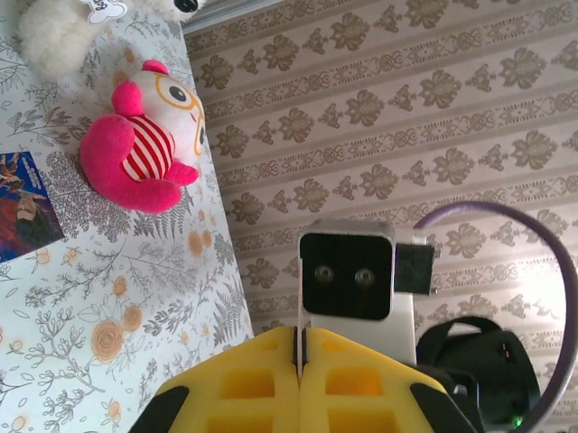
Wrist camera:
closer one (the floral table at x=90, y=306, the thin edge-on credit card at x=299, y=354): The thin edge-on credit card.
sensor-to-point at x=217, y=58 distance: 705 mm.
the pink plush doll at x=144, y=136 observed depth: 364 mm.
